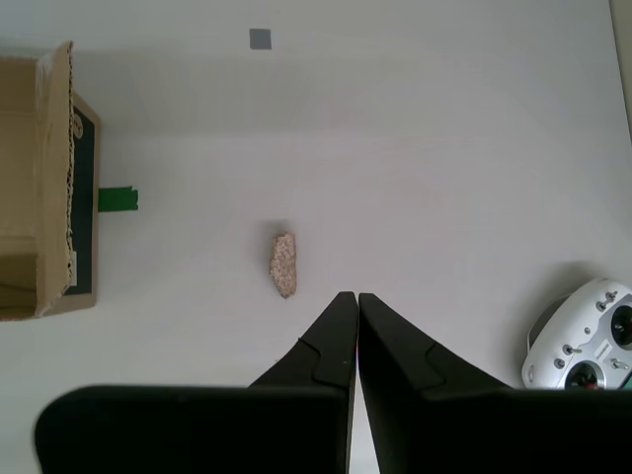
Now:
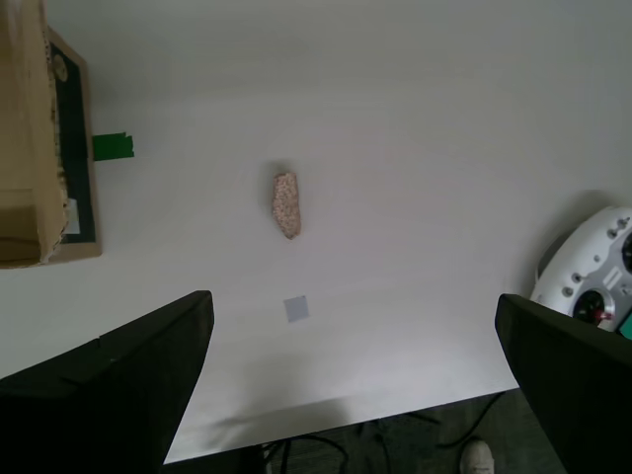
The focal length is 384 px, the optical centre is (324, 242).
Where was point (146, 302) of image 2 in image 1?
[136, 357]
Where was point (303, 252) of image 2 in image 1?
[297, 312]
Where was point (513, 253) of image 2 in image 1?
[504, 321]
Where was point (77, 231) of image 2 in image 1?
[74, 283]
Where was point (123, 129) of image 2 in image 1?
[130, 182]
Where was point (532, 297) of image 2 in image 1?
[524, 367]
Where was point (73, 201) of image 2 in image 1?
[74, 254]
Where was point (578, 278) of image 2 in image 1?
[569, 350]
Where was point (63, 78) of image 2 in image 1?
[79, 135]
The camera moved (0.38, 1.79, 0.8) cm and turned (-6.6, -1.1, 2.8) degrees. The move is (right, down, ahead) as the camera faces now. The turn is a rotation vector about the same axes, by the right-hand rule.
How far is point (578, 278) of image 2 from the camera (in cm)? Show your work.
Same point in image 1: (569, 350)
Lens distortion: small
Without the rotation = (569, 350) rotated by (6.6, 1.1, -2.8) degrees = (577, 293)
Disparity in y = 293 − 278 = 15 px
Pixels from centre = 293 − 242 = 51 px
Depth = (focal length × move down − pixels from centre × move ahead) / disparity = (384 × 1.79 − 51 × 0.8) / 15 = (687.36 − 40.8) / 15 = 646.56 / 15 = 43.1 cm
